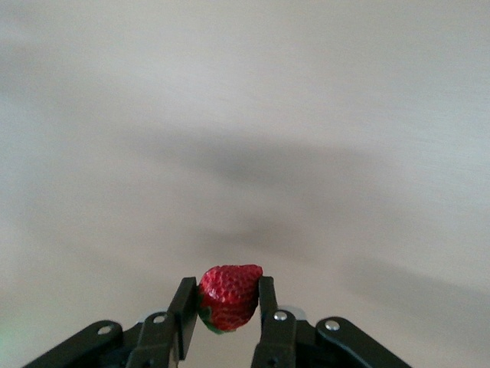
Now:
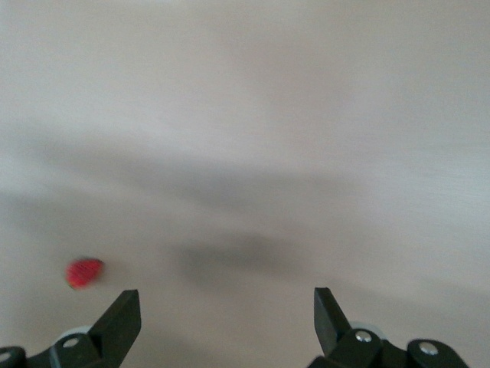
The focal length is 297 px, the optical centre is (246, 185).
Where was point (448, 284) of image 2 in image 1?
[442, 157]
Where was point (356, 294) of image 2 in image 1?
[343, 174]
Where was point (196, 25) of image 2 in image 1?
out of view
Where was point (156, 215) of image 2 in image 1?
[141, 107]
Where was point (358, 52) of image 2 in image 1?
out of view
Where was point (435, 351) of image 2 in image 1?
on the gripper
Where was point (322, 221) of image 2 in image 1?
[310, 97]
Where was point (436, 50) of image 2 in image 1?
out of view
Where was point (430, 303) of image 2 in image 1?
[422, 179]
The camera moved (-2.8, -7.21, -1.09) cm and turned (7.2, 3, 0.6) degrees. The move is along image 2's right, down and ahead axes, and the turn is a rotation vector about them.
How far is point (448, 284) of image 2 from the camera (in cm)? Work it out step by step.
In image 1: (442, 157)
Lens distortion: small
With the camera's turn undone = (442, 157) rotated by (-7.2, -3, -0.6) degrees = (420, 193)
Parallax in y = 193 - 284 = -91 px
Pixels from centre = 193 - 185 = 8 px
Depth = (focal length * move down - pixels from centre * move ahead) / parallax = (297 * (-7.21) - 8 * (-1.09)) / (-91) = (-2141.37 - (-8.72)) / (-91) = -2132.65 / (-91) = 23.4 cm
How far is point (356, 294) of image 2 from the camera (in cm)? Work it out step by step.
In image 1: (343, 174)
Lens distortion: small
With the camera's turn undone = (343, 174) rotated by (-7.2, -3, -0.6) degrees = (326, 210)
Parallax in y = 210 - 294 = -84 px
Pixels from centre = 210 - 185 = 25 px
Depth = (focal length * move down - pixels from centre * move ahead) / parallax = (297 * (-7.21) - 25 * (-1.09)) / (-84) = (-2141.37 - (-27.25)) / (-84) = -2114.12 / (-84) = 25.2 cm
